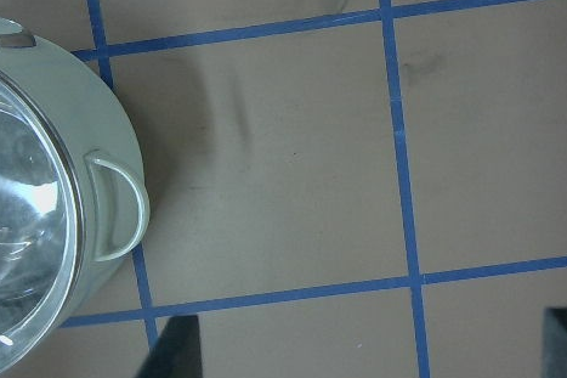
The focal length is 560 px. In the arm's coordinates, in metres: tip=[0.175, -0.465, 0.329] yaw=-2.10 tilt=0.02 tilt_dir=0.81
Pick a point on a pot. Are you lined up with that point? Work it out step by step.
Pot: at (40, 196)
Going straight down, the gripper lands at: (346, 147)
Offset right in the picture ≈ -0.245 m
Offset up in the picture ≈ -0.029 m
Picture right, in the arm's axes = (cos(yaw), sin(yaw)) = (cos(-2.10), sin(-2.10)) = (-0.505, -0.863)
Picture up, in the arm's axes = (-sin(yaw), cos(yaw)) = (0.863, -0.505)
Move = offset right × picture right + offset up × picture up = -0.245 × (-0.505, -0.863) + (-0.029) × (0.863, -0.505) = (0.099, 0.226) m
Target = tip + move = (0.175, -0.465) + (0.099, 0.226) = (0.274, -0.239) m
Length of the move = √(0.099² + 0.226²) = 0.247 m
Lined up (within 0.02 m)? 0.247 ≥ 0.02, so no
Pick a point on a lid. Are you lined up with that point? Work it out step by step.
Lid: at (5, 198)
Going straight down, the gripper lands at: (346, 147)
Offset right in the picture ≈ -0.271 m
Offset up in the picture ≈ -0.029 m
Picture right, in the arm's axes = (cos(yaw), sin(yaw)) = (cos(-2.10), sin(-2.10)) = (-0.505, -0.863)
Picture up, in the arm's axes = (-sin(yaw), cos(yaw)) = (0.863, -0.505)
Move = offset right × picture right + offset up × picture up = -0.271 × (-0.505, -0.863) + (-0.029) × (0.863, -0.505) = (0.112, 0.249) m
Target = tip + move = (0.175, -0.465) + (0.112, 0.249) = (0.287, -0.216) m
Length of the move = √(0.112² + 0.249²) = 0.273 m
Lined up (within 0.02 m)? 0.273 ≥ 0.02, so no
